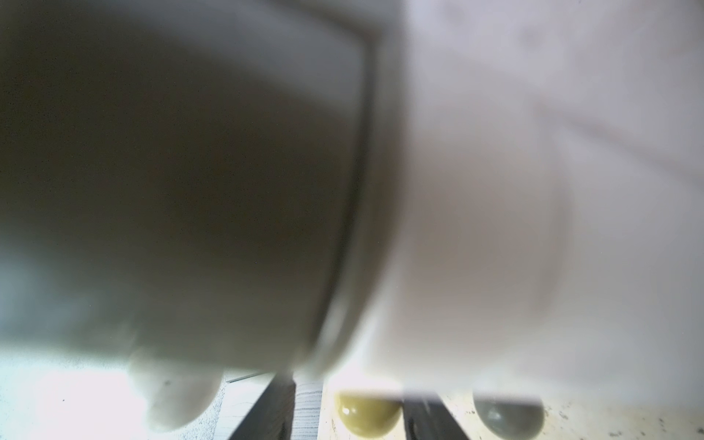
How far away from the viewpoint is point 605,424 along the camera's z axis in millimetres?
105

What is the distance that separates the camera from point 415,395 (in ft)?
0.255

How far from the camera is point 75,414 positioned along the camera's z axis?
49.2 centimetres

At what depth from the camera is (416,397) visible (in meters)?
0.077

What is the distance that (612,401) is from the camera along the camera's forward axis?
104 millimetres

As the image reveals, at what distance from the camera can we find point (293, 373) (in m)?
0.074

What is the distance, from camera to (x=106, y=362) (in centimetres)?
6.7

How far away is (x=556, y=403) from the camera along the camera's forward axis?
120 mm

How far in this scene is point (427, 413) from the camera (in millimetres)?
69
